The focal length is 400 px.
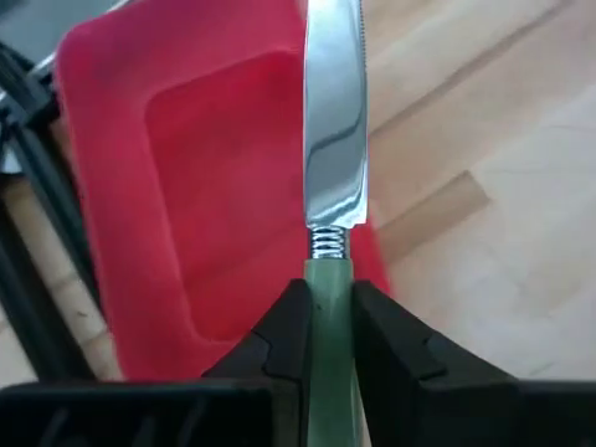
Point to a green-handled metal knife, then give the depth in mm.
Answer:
(335,186), 109 mm

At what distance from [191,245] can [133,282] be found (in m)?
0.046

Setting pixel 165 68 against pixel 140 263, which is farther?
pixel 165 68

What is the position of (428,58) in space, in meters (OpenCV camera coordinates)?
(0.079, -0.099, 0.242)

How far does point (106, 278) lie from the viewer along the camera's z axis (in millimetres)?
195

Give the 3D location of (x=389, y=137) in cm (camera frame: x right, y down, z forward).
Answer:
(5.4, -5.2, 24.2)

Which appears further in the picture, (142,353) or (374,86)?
(374,86)

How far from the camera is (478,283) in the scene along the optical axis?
0.226 m

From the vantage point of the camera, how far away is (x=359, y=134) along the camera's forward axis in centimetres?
11.0

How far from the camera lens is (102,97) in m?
0.226

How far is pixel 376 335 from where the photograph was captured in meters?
0.078

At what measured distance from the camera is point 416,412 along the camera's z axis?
6.1cm

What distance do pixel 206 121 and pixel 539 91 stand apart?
0.200m

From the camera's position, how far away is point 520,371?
219 mm

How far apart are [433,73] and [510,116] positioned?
5.0 centimetres

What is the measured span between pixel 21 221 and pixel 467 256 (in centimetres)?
29.2

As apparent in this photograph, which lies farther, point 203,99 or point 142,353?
point 203,99

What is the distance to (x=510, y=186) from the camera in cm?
22.8

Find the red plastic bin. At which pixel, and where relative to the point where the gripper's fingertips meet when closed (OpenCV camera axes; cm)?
(179, 198), offset (-8.5, -3.6, 14.8)
